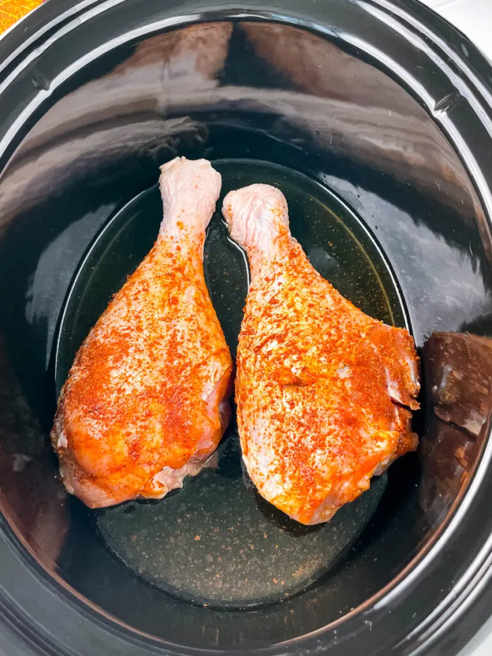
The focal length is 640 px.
Operator: need width of the pale raw meat at (151, 364)
Robot: 7.5cm.
Operator: How much length does the pale raw meat at (151, 364) have?
Robot: 17.5cm.
Operator: Tell me the distance from the viewpoint to the pale raw meat at (151, 364).
Robot: 30.9cm.
